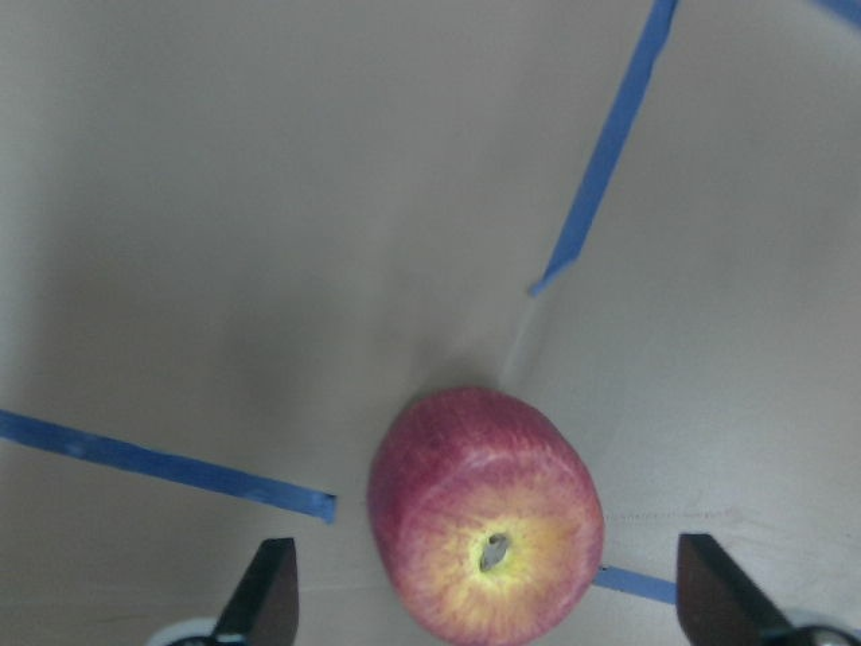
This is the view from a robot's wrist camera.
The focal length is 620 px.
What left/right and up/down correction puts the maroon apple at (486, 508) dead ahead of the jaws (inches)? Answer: 0.1 in to the right, then 0.2 in up
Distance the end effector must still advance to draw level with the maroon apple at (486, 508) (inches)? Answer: about 0.5 in
